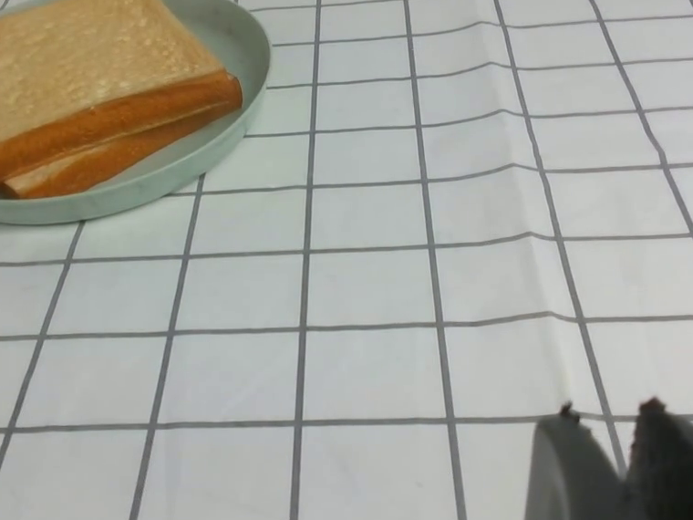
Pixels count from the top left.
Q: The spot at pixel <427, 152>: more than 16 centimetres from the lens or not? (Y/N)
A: Y
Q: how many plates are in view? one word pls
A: One
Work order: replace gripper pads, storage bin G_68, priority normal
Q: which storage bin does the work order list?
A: The work order lists storage bin G_68.
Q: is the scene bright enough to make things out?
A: Yes, it's brightly lit and the main items are easy to see.
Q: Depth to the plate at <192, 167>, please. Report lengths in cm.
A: 32.9
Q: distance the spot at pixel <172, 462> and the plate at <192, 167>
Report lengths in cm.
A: 13.1
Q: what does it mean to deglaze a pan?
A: Adding liquid to loosen browned bits
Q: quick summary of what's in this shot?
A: Sliced bread sits on a pale green plate at the upper left of a white cloth with a dark grid pattern, with dark gripper tips at the lower right.
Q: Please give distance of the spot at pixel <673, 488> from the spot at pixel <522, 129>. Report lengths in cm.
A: 25.4
